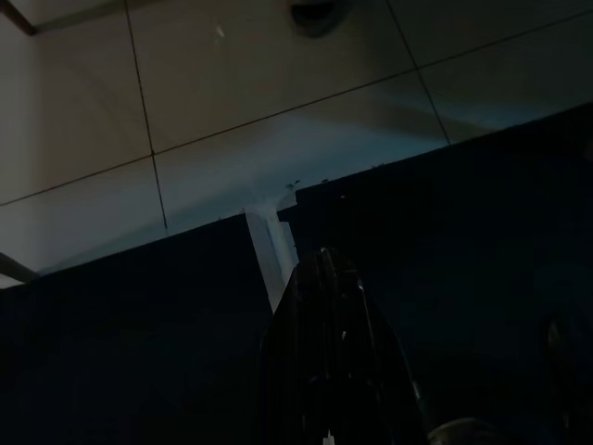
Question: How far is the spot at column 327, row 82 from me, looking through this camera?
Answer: 75.5 cm

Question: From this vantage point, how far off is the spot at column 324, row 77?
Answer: 76.0 cm

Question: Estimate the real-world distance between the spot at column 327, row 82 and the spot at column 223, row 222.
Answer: 35.3 cm

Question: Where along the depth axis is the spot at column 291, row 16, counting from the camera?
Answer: 81.1 cm

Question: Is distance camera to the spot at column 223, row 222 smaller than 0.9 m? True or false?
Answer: True

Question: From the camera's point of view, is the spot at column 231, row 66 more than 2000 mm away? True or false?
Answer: False

